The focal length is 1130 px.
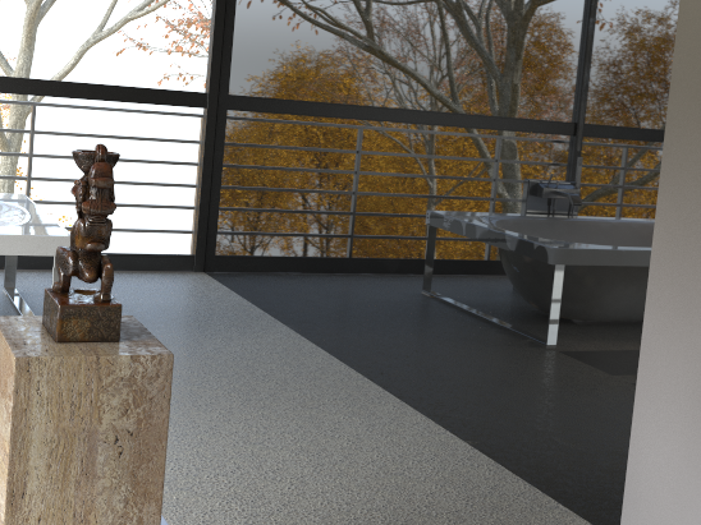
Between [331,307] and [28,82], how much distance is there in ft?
7.77

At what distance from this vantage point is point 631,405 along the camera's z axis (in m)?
3.25

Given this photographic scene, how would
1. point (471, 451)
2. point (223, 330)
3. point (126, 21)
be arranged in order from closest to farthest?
point (471, 451), point (223, 330), point (126, 21)

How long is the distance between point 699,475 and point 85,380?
170 cm

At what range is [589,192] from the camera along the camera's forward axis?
135 inches

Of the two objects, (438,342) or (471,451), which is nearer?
(471,451)

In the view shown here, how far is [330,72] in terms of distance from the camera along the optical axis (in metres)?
5.21

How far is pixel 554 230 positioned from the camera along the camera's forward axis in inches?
141

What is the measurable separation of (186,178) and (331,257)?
367 cm

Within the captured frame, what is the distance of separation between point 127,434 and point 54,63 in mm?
6351

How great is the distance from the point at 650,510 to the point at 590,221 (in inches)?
33.2

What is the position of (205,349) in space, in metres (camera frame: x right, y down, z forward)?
(-0.64, 0.38, 5.04)

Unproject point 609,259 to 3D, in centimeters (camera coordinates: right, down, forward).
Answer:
(76, -1, 334)

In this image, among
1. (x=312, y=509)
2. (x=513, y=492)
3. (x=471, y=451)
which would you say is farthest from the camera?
(x=471, y=451)

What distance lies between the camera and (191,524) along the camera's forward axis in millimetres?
3147

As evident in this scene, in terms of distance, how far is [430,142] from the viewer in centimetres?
433

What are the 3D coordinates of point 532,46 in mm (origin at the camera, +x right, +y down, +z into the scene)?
(603, -714, 3704)

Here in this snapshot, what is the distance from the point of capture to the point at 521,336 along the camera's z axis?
3760 mm

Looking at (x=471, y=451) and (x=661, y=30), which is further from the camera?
(x=471, y=451)

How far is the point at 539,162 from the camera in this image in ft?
12.0

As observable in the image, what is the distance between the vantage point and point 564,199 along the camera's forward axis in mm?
3541

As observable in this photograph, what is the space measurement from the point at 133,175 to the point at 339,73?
11.7ft

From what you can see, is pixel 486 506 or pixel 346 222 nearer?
pixel 486 506
